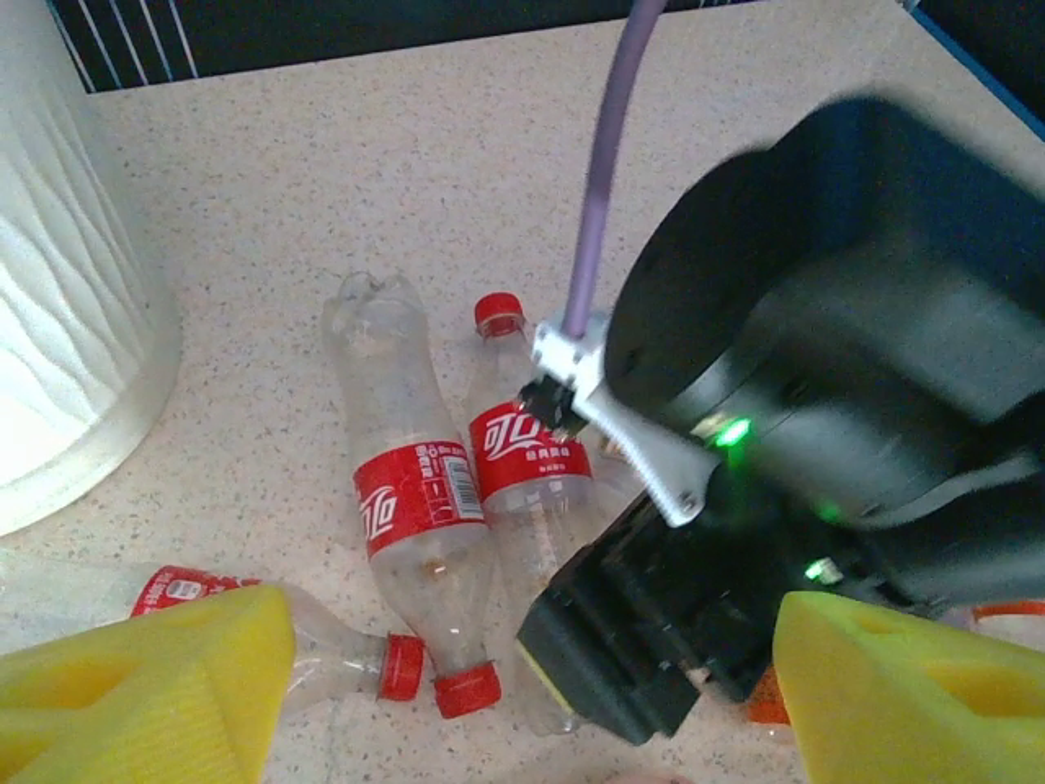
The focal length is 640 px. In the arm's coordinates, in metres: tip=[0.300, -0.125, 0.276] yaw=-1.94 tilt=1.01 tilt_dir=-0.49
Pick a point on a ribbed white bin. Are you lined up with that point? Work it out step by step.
Ribbed white bin: at (57, 294)
Going straight down, the gripper lands at: (443, 712)
Gap right in the image ≈ -0.167 m
Gap up in the image ≈ 0.138 m
Image right, in the arm's axes = (cos(yaw), sin(yaw)) = (cos(-1.94), sin(-1.94)) = (-0.361, -0.933)
Image up, in the arm's axes = (-sin(yaw), cos(yaw)) = (0.933, -0.361)
Move = gap right · image right + gap up · image up = -0.167 · (-0.361, -0.933) + 0.138 · (0.933, -0.361) = (0.189, 0.106) m
New position = tip + move = (0.300, -0.125) + (0.189, 0.106) = (0.489, -0.019) m
Distance to move = √(0.189² + 0.106²) = 0.217 m
Lined up (within 0.02 m)? 0.217 ≥ 0.02, so no
